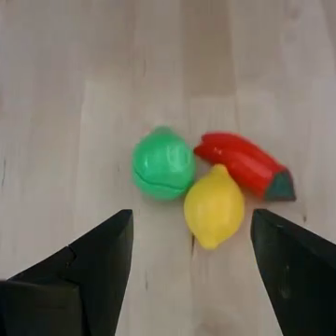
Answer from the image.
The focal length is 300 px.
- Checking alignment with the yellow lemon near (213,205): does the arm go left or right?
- right
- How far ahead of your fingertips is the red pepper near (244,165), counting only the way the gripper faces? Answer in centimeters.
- 11.8 cm
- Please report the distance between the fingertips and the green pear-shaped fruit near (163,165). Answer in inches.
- 4.0 in
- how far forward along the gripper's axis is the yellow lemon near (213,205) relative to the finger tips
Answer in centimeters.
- 8.3 cm
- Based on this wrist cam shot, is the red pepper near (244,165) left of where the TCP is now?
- no
